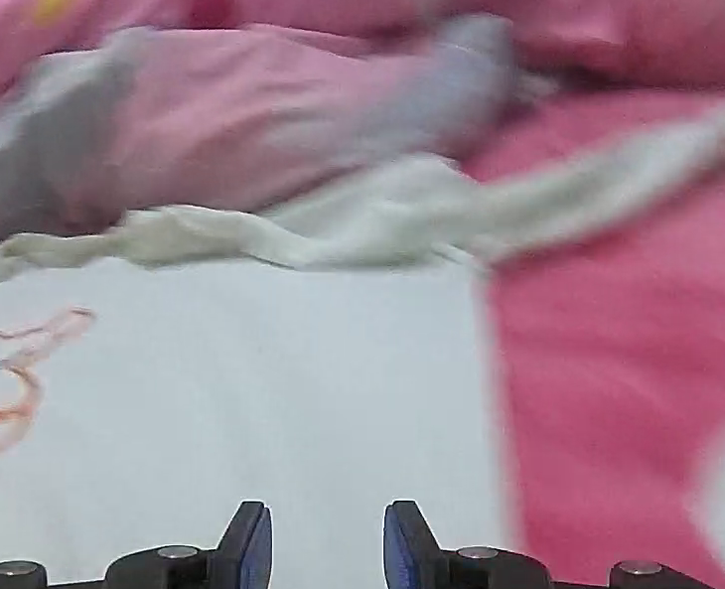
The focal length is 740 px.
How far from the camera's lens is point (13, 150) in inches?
23.03

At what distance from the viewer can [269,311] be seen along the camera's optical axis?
0.370 m

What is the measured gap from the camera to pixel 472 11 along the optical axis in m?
0.694

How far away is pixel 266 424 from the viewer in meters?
0.277

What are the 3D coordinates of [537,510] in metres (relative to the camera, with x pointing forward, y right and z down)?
(0.219, 0.055, 0.066)

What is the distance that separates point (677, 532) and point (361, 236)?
27.4 cm

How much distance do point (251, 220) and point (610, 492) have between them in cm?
31.2

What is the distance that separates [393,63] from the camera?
618 millimetres

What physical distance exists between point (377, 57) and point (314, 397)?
1.383ft

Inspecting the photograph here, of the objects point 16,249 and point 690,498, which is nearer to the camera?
point 690,498

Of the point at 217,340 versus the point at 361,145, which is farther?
the point at 361,145

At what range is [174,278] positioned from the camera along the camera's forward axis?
447mm

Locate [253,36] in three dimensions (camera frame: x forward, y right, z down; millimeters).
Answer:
(580, -88, -214)

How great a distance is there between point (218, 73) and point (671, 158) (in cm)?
34.9

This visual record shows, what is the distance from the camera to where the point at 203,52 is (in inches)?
22.63

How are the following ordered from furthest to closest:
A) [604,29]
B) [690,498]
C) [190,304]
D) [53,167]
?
[604,29], [53,167], [190,304], [690,498]

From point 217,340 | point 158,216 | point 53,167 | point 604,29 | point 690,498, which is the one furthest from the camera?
point 604,29

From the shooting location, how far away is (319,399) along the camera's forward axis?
0.289 metres

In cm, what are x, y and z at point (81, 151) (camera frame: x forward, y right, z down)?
(57.6, -23.1, -12.1)

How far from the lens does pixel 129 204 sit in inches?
22.60

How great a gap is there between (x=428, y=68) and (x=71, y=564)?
52.1cm

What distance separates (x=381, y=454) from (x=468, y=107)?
16.86 inches

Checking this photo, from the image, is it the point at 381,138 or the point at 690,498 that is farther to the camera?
the point at 381,138
